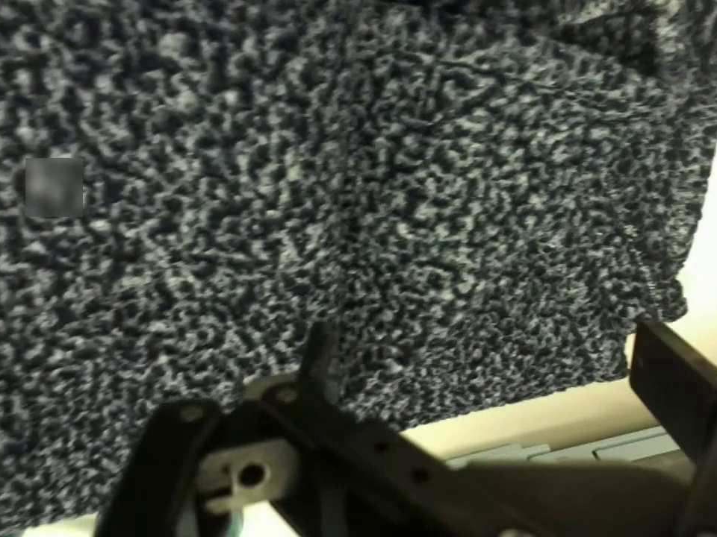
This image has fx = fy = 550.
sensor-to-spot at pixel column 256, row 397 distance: 12cm
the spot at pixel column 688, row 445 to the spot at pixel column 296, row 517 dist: 9cm
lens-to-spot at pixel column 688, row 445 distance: 13cm
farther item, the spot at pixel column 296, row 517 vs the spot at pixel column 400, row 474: the spot at pixel column 296, row 517
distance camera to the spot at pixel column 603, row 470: 9cm
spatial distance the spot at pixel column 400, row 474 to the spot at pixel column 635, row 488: 4cm
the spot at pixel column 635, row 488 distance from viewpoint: 9cm
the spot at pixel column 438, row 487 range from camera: 8cm
